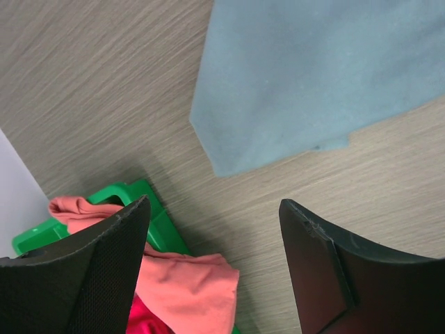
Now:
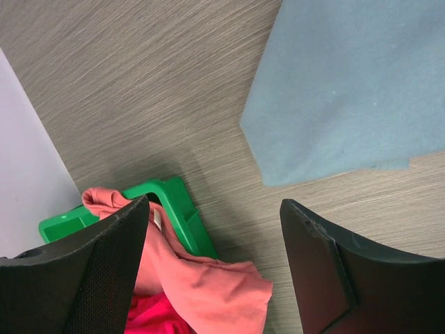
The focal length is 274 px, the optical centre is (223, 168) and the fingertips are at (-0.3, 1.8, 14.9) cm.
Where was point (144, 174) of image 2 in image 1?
[112, 180]
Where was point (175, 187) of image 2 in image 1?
[139, 189]
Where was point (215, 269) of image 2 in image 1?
[181, 263]
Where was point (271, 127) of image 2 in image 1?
[217, 120]
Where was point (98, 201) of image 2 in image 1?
[64, 209]
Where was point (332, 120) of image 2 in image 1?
[268, 107]
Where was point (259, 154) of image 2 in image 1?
[209, 146]
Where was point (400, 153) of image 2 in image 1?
[332, 132]
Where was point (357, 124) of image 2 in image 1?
[289, 108]
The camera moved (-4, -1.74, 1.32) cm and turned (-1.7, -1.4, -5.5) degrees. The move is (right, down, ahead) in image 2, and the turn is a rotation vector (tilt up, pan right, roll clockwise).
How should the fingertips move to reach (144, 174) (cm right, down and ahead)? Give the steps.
In image 1: (112, 180)
Lens distortion: small
Corrected for the turn = (112, 180) rotated by (1.7, 1.4, 5.5) degrees = (119, 162)
Shift in x = 119 - 144 = -25 px
Pixels from centre = 119 - 223 = -104 px
Depth = (focal length * move right - pixels from centre * move ahead) / shift = (274 * (-4) - (-104) * 1.32) / (-25) = (-1096 - (-137.28)) / (-25) = -958.72 / (-25) = 38.3 cm
Right of the camera = (x - centre x) * depth / focal length = (144 - 223) * 38.3 / 274 = -11.0 cm
Down from the camera = (y - centre y) * depth / focal length = (174 - 168) * 38.3 / 274 = 0.8 cm
From the fingertips = (right, down, depth) - fingertips = (-11.0, 0.8, 38.3) - (-0.3, 1.8, 14.9) = (-10.7, -1.0, 23.4) cm
Is that point where the fingertips would close? no
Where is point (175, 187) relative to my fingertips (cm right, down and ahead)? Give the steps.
In image 1: (139, 189)
Lens distortion: small
Corrected for the turn = (139, 189) rotated by (1.7, 1.4, 5.5) degrees = (145, 173)
Shift in x = 145 - 175 = -30 px
Pixels from centre = 145 - 223 = -78 px
Depth = (focal length * move right - pixels from centre * move ahead) / shift = (274 * (-4) - (-78) * 1.32) / (-30) = (-1096 - (-102.96)) / (-30) = -993.04 / (-30) = 33.1 cm
Right of the camera = (x - centre x) * depth / focal length = (175 - 223) * 33.1 / 274 = -5.8 cm
Down from the camera = (y - centre y) * depth / focal length = (187 - 168) * 33.1 / 274 = 2.3 cm
From the fingertips = (right, down, depth) - fingertips = (-5.8, 2.3, 33.1) - (-0.3, 1.8, 14.9) = (-5.5, 0.5, 18.2) cm
Is that point where the fingertips would close? no
